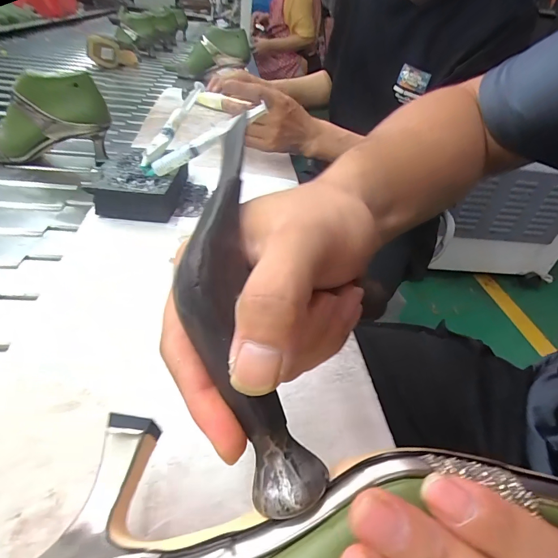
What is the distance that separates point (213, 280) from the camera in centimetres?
13.0

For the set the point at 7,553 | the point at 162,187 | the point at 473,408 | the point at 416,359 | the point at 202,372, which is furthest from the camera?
the point at 416,359

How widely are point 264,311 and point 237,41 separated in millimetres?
1072

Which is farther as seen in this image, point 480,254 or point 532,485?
point 480,254

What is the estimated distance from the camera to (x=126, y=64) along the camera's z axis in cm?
129.8

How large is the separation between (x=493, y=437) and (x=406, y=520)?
363mm

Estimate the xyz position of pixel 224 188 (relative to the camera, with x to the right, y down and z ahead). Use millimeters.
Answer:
(-23, -37, 150)

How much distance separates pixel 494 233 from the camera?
1.56 metres

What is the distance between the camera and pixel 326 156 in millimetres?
605

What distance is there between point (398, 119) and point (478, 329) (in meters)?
1.43

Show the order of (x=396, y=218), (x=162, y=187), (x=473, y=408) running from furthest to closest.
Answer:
(x=473, y=408) > (x=162, y=187) > (x=396, y=218)

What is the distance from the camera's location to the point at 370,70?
2.887 feet

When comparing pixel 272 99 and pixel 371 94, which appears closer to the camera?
pixel 272 99

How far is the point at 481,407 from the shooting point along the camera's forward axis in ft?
1.41

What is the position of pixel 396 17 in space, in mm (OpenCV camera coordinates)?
(245, -547, 760)

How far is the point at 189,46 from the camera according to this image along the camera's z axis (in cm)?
211.0

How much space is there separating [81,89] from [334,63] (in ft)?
2.04

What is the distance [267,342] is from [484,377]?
43.5 cm

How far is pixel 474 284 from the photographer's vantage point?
5.379ft

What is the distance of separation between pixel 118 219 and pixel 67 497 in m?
0.27

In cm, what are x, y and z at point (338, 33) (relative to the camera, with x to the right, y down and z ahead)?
(13.9, -58.0, 85.8)

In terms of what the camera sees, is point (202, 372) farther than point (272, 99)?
No

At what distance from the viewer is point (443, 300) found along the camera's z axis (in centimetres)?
155.5
